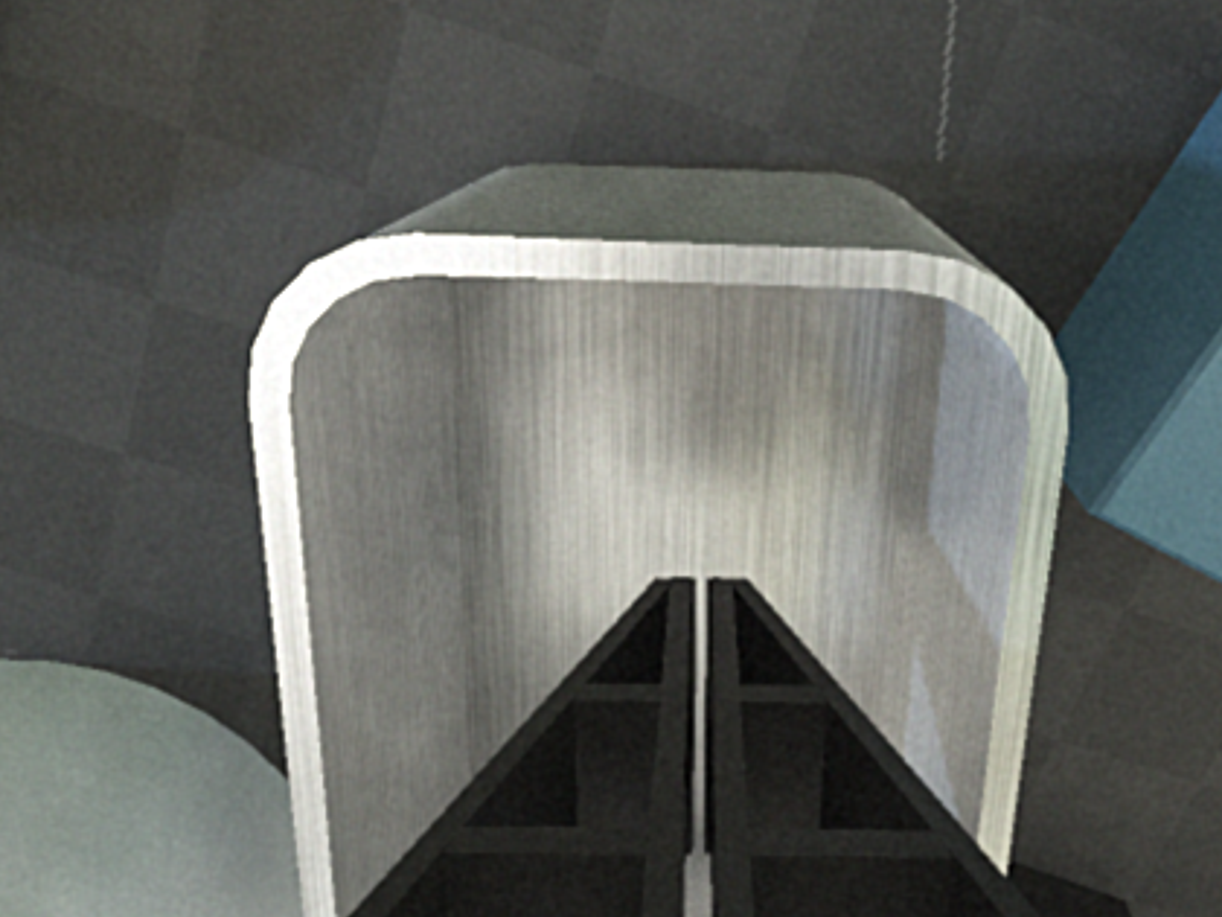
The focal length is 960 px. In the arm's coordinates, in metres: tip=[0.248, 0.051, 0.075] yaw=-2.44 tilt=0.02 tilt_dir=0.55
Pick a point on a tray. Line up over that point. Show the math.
Tray: pixel (638, 458)
Spot straight below the gripper: (706, 514)
Error right in the image ≈ -0.009 m
Error up in the image ≈ 0.009 m
Image right, in the arm's axes = (cos(yaw), sin(yaw)) = (cos(-2.44), sin(-2.44)) = (-0.764, -0.645)
Image up, in the arm's axes = (-sin(yaw), cos(yaw)) = (0.645, -0.764)
Move = error right × image right + error up × image up = -0.009 × (-0.764, -0.645) + 0.009 × (0.645, -0.764) = (0.013, -0.001) m
Goal = tip + move = (0.248, 0.051) + (0.013, -0.001) = (0.261, 0.050) m
Distance to move = √(0.013² + (-0.001)²) = 0.013 m
Lined up already (within 0.02 m)? 0.013 < 0.02, so yes
